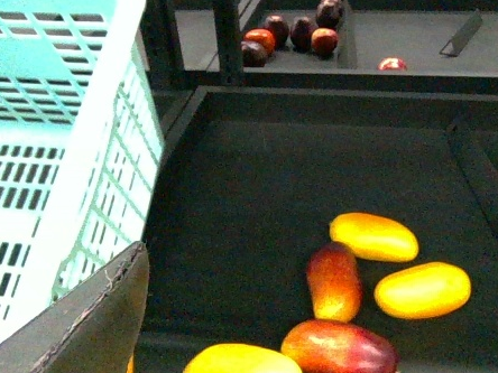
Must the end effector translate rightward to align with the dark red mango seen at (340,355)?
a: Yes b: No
a
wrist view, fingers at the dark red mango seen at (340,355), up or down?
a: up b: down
b
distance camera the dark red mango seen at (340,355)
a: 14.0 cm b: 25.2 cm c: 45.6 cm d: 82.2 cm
c
